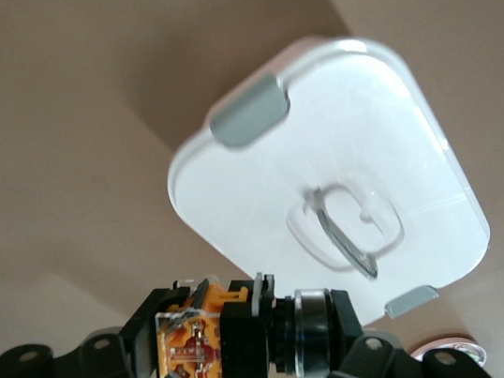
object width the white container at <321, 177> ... 24 centimeters
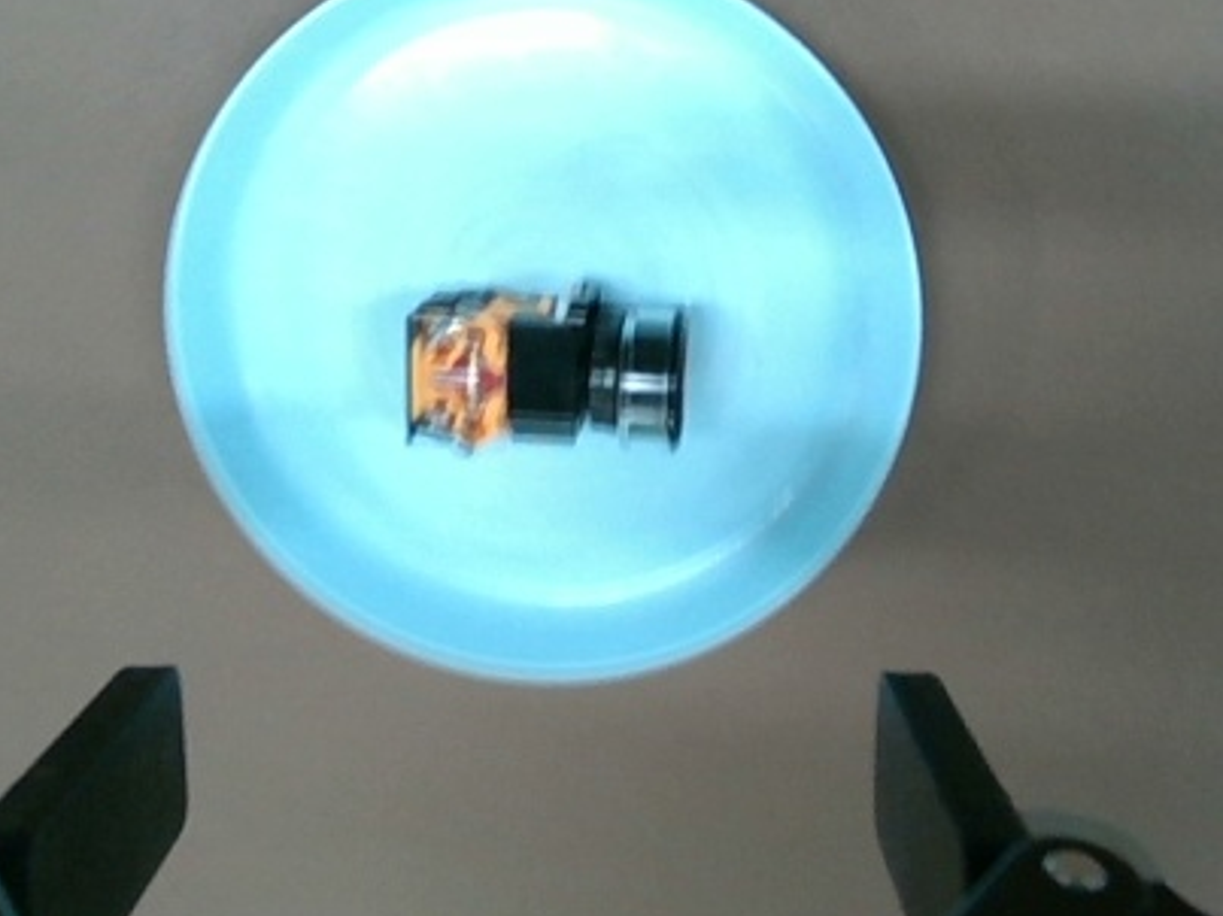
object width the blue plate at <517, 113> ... 19 centimeters
